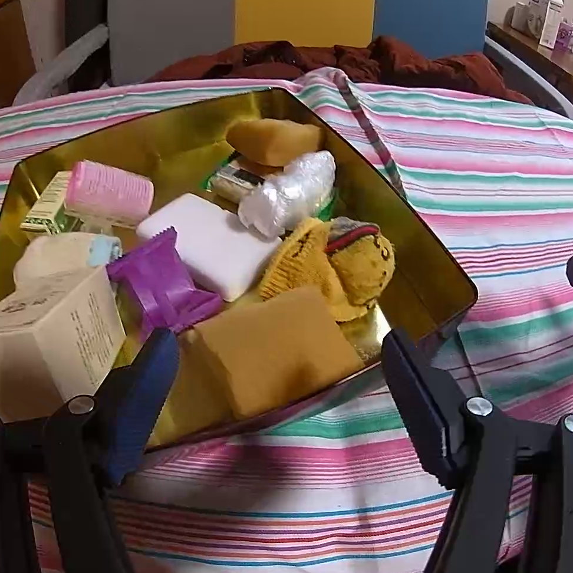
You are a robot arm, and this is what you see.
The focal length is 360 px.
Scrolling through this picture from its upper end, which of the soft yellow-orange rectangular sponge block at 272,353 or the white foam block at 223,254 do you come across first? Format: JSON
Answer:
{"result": "the white foam block"}
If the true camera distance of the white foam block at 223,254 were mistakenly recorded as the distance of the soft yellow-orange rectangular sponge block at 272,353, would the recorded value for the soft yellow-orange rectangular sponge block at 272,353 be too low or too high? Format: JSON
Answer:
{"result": "too high"}
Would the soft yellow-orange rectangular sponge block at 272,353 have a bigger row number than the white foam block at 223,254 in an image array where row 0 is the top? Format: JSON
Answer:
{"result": "yes"}
